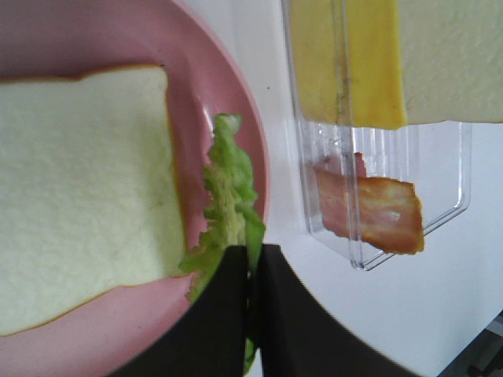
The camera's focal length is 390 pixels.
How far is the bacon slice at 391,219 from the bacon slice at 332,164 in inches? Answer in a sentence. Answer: The actual distance between the bacon slice at 391,219 and the bacon slice at 332,164 is close to 2 inches.
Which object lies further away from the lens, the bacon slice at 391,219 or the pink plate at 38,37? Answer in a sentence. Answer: Between the bacon slice at 391,219 and the pink plate at 38,37, the object deeper in the scene is the bacon slice.
